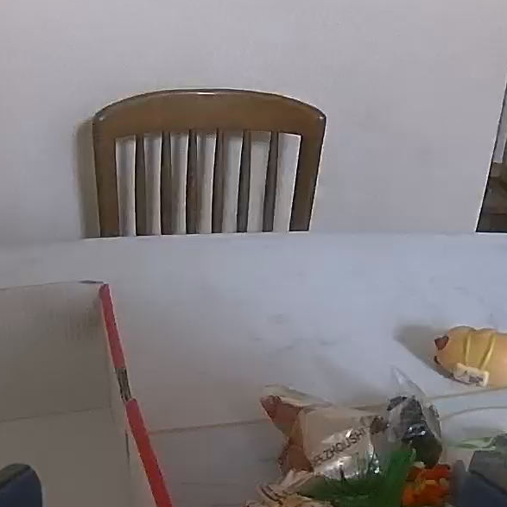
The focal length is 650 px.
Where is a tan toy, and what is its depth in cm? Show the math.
Location: (482, 358)
Opposite edges: (475, 384), (480, 329)
Apparent span = √((480 − 475)² + (384 − 329)²) = 55 px
Physical span ≈ 4.7 cm
Depth = focal length × physical span ÷ apparent span = 650 × 4.7 ÷ 55 = 55.5 cm
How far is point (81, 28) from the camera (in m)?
1.141
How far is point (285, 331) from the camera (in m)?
0.574
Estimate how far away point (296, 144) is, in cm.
135.8
